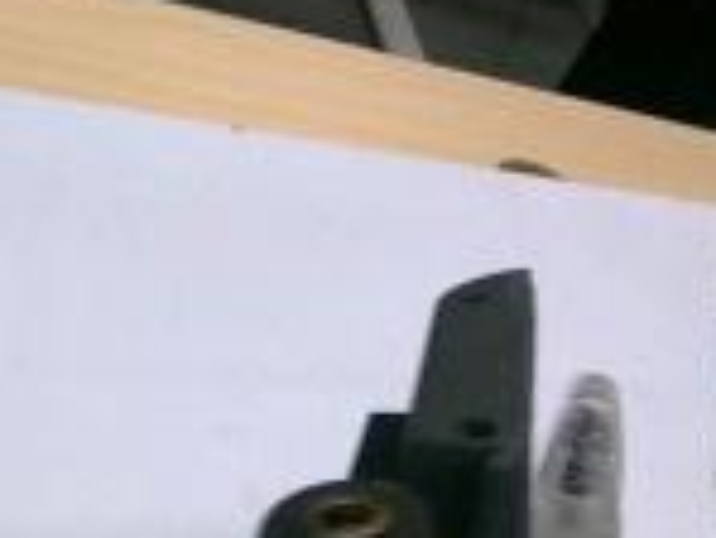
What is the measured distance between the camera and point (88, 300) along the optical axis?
286mm

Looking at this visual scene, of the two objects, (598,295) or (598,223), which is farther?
(598,223)

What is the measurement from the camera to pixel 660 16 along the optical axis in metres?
1.396

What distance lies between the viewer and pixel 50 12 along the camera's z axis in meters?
0.406

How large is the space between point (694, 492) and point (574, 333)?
6.8 centimetres

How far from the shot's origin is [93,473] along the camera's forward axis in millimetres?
249

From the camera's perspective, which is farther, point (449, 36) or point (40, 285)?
point (449, 36)

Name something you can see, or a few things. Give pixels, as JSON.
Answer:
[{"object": "pen", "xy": [574, 501]}]

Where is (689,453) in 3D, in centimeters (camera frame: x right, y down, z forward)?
(10.9, 6.1, 32.8)

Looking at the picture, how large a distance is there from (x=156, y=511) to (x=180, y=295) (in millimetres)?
70

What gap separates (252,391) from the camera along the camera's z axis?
0.283 metres

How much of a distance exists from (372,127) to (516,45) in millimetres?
1606

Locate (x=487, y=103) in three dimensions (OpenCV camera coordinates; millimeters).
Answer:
(60, -76, 482)

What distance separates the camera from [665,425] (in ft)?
1.098

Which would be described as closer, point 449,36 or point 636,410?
point 636,410

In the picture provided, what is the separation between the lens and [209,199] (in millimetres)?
332

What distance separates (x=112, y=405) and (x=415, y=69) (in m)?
0.261

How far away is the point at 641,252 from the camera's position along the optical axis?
403mm
